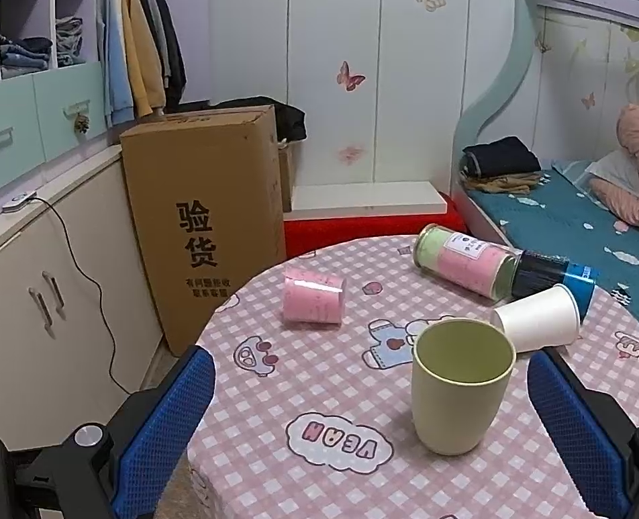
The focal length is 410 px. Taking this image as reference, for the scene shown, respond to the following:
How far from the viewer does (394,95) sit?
1.707 m

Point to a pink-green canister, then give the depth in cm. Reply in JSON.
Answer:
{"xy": [465, 262], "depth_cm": 50.8}

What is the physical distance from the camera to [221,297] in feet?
4.398

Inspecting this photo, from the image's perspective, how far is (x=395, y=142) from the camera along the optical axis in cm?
181.2

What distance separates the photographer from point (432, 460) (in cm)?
31.6

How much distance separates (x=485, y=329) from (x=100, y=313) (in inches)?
40.83

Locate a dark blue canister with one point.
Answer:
(556, 277)

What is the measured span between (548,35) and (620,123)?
21.56 inches

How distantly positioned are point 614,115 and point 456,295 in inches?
76.63

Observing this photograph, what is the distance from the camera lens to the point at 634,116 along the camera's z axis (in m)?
1.272

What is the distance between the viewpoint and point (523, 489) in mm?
272

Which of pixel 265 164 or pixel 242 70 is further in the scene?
pixel 242 70

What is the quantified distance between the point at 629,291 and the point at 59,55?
1.793 metres

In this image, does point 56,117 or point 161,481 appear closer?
point 161,481

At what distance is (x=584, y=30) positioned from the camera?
1471mm

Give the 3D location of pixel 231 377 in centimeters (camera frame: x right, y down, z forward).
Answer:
(-9.6, 12.6, 42.5)

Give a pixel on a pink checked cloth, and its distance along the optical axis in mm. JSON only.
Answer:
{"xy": [344, 502], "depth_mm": 289}

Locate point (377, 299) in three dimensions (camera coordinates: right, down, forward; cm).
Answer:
(7.6, 5.3, 54.0)

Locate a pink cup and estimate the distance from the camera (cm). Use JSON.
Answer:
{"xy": [312, 295], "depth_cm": 47.0}

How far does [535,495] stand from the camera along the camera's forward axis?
10.39 inches

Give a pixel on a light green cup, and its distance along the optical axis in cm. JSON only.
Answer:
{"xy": [460, 386], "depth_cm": 26.1}

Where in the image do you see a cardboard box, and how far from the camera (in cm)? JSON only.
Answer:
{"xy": [203, 220], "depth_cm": 121.2}

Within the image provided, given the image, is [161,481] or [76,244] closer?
[161,481]
